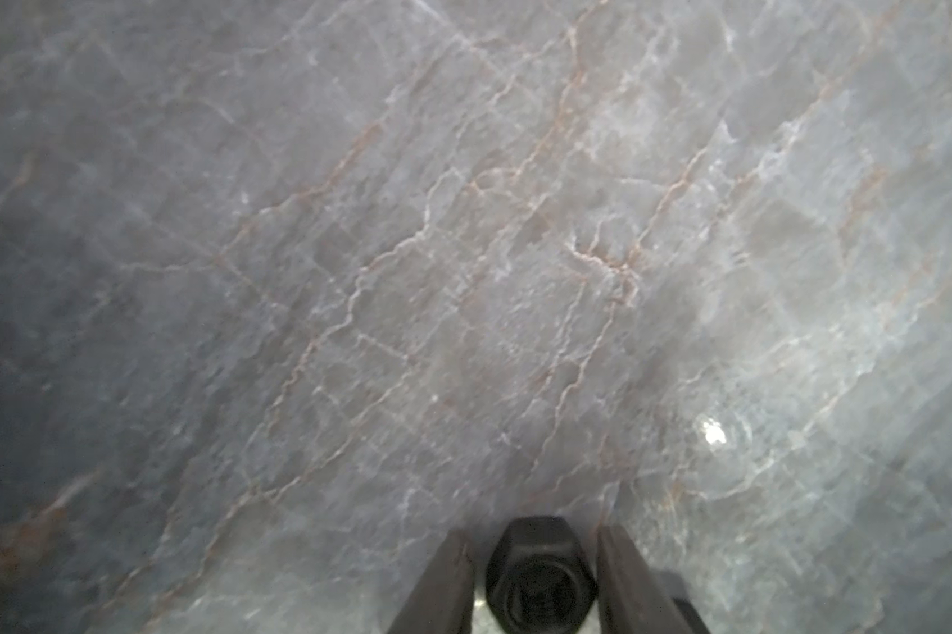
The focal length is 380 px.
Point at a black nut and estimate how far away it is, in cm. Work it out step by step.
Location: (539, 579)
Edge pixels: (487, 599), (588, 563)
Span in pixels = sqrt((588 - 487)**2 + (599 - 563)**2) = 107 px
Physical span ~ 2.4 cm
Depth = focal length * physical span / span in pixels = 380 * 2.4 / 107 = 8.5 cm
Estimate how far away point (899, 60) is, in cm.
10.2
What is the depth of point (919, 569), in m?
0.112
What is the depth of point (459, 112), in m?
0.093
